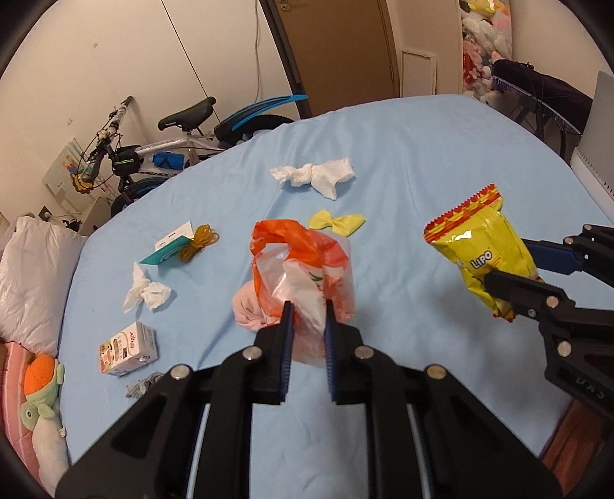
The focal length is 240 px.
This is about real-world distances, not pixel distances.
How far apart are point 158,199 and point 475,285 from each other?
658mm

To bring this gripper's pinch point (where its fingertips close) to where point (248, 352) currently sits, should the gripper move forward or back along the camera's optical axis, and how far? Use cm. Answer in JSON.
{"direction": "back", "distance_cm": 5.4}

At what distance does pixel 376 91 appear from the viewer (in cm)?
144.9

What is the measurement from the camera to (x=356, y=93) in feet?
4.58

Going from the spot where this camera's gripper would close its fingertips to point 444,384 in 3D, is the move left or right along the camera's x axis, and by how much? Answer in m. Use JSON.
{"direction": "right", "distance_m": 0.044}

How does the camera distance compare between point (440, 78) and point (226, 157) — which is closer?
point (226, 157)

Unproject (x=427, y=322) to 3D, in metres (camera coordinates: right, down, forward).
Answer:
(0.116, 0.071, 0.201)

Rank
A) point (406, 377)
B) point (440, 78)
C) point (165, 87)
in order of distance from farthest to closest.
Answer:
point (440, 78) > point (165, 87) > point (406, 377)

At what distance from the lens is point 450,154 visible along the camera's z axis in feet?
1.08

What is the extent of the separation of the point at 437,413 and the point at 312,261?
0.269 feet

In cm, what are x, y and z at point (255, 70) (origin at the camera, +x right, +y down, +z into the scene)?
(-24.8, -82.8, 83.6)

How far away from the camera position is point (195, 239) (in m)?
0.34

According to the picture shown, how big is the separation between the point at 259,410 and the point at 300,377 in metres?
0.06

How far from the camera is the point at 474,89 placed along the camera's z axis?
636mm

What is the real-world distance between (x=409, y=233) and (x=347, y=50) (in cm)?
156.3

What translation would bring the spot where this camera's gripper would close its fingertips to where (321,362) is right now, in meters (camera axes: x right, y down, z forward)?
(0.007, 0.026, -0.014)

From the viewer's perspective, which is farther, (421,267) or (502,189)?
(502,189)

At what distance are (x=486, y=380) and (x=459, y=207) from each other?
0.17m

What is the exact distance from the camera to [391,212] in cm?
28.9

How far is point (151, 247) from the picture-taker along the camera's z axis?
0.40 meters

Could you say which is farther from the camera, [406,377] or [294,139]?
[294,139]

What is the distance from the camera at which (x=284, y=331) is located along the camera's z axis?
0.09m

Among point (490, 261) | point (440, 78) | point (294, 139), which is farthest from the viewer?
point (440, 78)

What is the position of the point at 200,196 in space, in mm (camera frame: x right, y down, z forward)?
(-225, -110, 445)

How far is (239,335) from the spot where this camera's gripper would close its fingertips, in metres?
0.15

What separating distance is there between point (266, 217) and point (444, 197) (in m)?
0.25

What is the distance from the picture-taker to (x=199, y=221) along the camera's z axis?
392 millimetres
